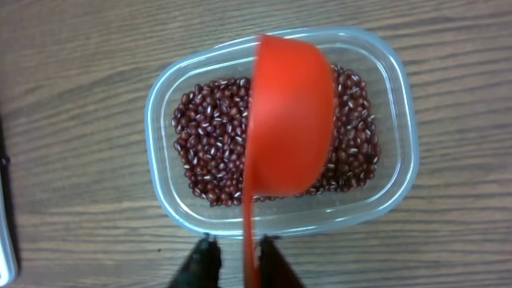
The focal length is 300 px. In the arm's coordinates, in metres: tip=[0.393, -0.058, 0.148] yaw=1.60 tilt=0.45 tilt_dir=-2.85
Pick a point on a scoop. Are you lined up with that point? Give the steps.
Scoop: pixel (291, 108)
Going straight down, the gripper lands at: (264, 195)
Offset right in the image ≈ 0.014 m
Offset up in the image ≈ 0.047 m
Image right, in the arm's axes = (cos(yaw), sin(yaw)) = (cos(1.60), sin(1.60)) = (-0.029, 1.000)
Image up, in the arm's axes = (-sin(yaw), cos(yaw)) = (-1.000, -0.029)
Move = offset right · image right + offset up · image up = 0.014 · (-0.029, 1.000) + 0.047 · (-1.000, -0.029) = (-0.047, 0.013) m
Target = tip + move = (0.393, -0.058) + (-0.047, 0.013) = (0.346, -0.045) m
Length of the move = √((-0.047)² + 0.013²) = 0.049 m
Lined up (within 0.02 m)? 0.049 ≥ 0.02, so no
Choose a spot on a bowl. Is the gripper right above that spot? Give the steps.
Bowl: pixel (309, 215)
Going straight down, the gripper lands at: (264, 195)
Offset right in the image ≈ 0.029 m
Offset up in the image ≈ -0.005 m
Image right, in the arm's axes = (cos(yaw), sin(yaw)) = (cos(1.60), sin(1.60)) = (-0.029, 1.000)
Image up, in the arm's axes = (-sin(yaw), cos(yaw)) = (-1.000, -0.029)
Move = offset right · image right + offset up · image up = 0.029 · (-0.029, 1.000) + (-0.005) · (-1.000, -0.029) = (0.004, 0.029) m
Target = tip + move = (0.393, -0.058) + (0.004, 0.029) = (0.397, -0.029) m
Length of the move = √(0.004² + 0.029²) = 0.029 m
Lined up (within 0.02 m)? 0.029 ≥ 0.02, so no
